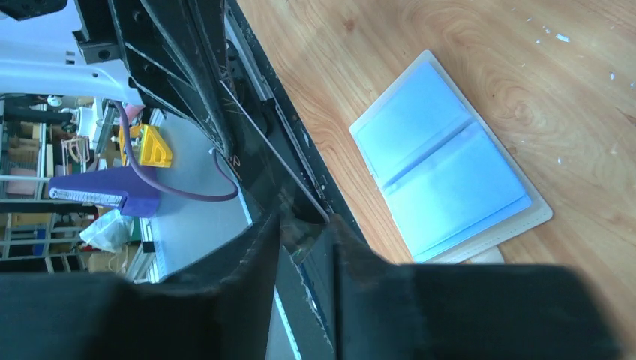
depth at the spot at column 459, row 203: 236mm
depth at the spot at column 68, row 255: 4321mm
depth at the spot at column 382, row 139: 286mm
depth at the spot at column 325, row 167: 358mm
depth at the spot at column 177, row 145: 694mm
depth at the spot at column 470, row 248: 230mm
